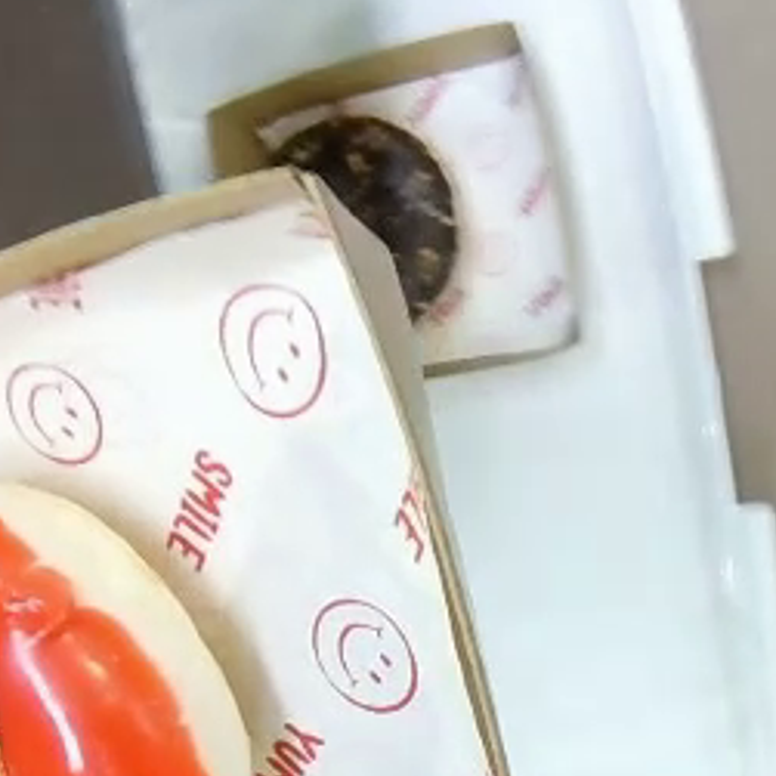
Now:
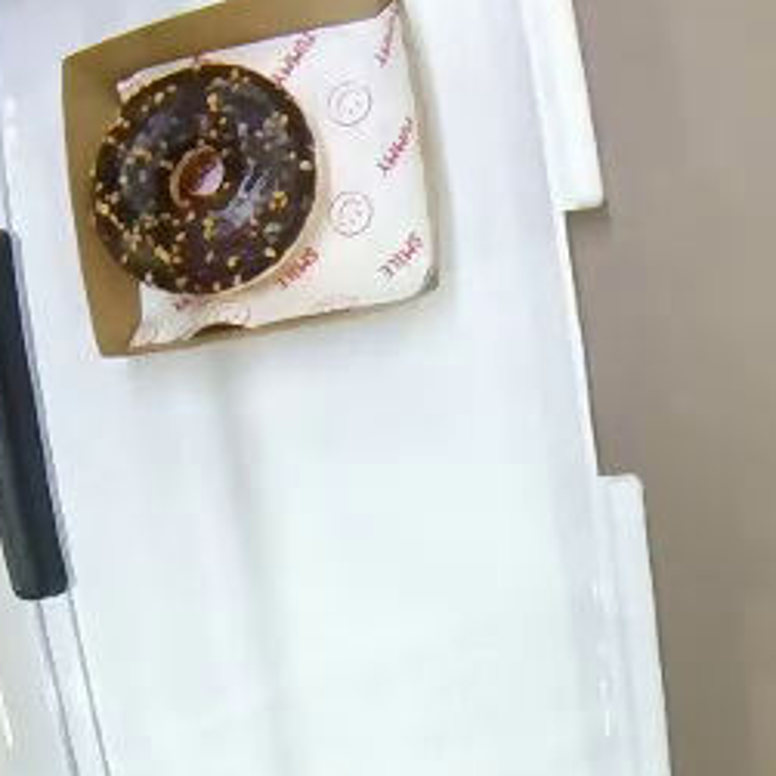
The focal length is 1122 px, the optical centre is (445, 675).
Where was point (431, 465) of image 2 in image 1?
[583, 487]
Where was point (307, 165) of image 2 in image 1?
[450, 219]
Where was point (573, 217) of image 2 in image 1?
[706, 267]
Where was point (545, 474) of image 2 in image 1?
[687, 497]
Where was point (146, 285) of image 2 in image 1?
hidden
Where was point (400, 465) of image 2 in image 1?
[555, 487]
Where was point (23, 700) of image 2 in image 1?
hidden
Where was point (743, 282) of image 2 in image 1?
out of view
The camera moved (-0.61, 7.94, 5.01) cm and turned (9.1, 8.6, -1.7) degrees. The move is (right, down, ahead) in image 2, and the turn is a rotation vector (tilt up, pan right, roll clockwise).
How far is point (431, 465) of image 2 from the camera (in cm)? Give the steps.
In image 1: (583, 487)
Lens distortion: small
Corrected for the turn = (583, 487) rotated by (-9.1, -8.6, 1.7) degrees = (416, 670)
Parallax in y = 670 − 465 = 205 px
Pixels from centre = 670 − 675 = -5 px
Depth = (focal length × move down − pixels from centre × move ahead) / parallax = (1122 × 7.94 − (-5) × 5.01) / 205 = (8908.68 − (-25.05)) / 205 = 8933.73 / 205 = 43.6 cm
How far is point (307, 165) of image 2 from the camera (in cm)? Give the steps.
In image 1: (450, 219)
Lens distortion: too large to triangulate
Estimated depth ≈ 38.4 cm
